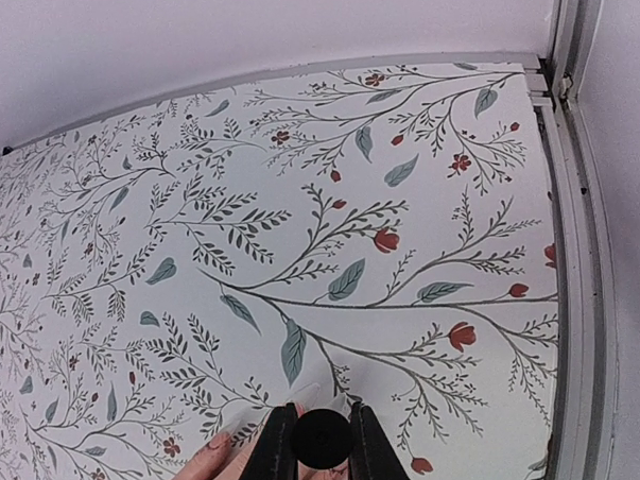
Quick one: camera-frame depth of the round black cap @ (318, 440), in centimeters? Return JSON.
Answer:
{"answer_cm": 7.5}
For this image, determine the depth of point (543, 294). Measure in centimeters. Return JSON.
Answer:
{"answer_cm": 17.7}
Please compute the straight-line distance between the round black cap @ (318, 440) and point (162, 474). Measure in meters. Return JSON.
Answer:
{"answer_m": 0.203}
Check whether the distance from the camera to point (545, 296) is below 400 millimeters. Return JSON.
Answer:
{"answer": true}
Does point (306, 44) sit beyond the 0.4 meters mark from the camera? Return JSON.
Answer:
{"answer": false}
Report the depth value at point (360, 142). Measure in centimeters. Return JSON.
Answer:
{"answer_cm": 25.8}
